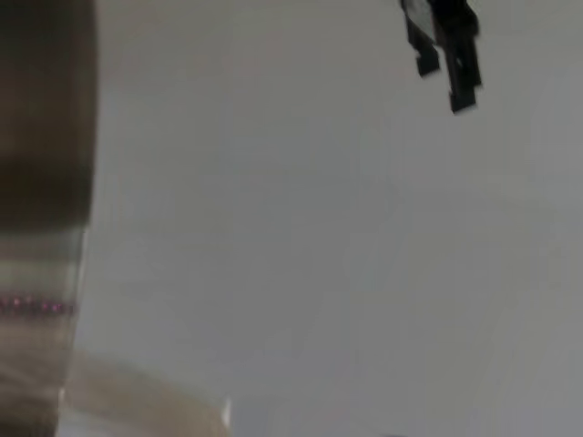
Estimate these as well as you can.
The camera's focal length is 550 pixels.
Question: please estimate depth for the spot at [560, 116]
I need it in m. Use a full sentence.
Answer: Along the camera's viewing axis, the spot at [560, 116] is 0.446 metres out.

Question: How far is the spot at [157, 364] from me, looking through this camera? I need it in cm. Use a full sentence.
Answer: The distance between the lens and the spot at [157, 364] is 42.9 centimetres.

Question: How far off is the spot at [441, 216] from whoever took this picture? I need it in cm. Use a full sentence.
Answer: The spot at [441, 216] lies at roughly 44.5 centimetres from the camera.

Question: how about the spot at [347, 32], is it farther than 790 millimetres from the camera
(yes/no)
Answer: No

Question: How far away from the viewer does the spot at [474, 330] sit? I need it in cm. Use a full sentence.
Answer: From the viewpoint of this photo, the spot at [474, 330] is 46.3 centimetres away.

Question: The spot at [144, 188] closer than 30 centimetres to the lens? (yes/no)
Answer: No

